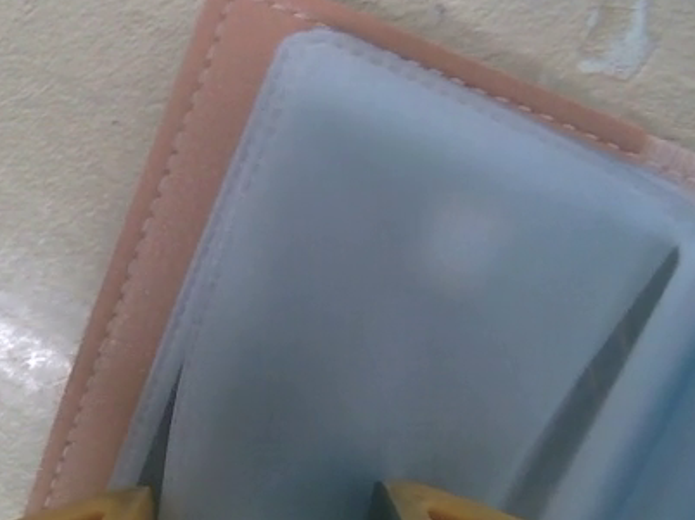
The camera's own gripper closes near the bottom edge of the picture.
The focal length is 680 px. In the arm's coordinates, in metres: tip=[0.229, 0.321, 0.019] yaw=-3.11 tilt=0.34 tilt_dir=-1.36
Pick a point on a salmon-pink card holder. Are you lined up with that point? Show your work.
Salmon-pink card holder: pixel (166, 223)
Going straight down, the gripper lands at: (267, 514)
Offset right in the image ~ -0.015 m
Offset up in the image ~ 0.040 m
Image right, in the arm's axes = (cos(yaw), sin(yaw)) = (cos(-3.11), sin(-3.11)) = (-1.000, -0.032)
Image up, in the arm's axes = (-sin(yaw), cos(yaw)) = (0.032, -1.000)
Move = offset right * image right + offset up * image up = -0.015 * (-1.000, -0.032) + 0.040 * (0.032, -1.000) = (0.016, -0.040) m
Goal = tip + move = (0.229, 0.321) + (0.016, -0.040) = (0.245, 0.281) m
Distance to move = sqrt(0.016**2 + (-0.040)**2) = 0.043 m
Lined up (within 0.02 m)? 0.043 >= 0.02, so no
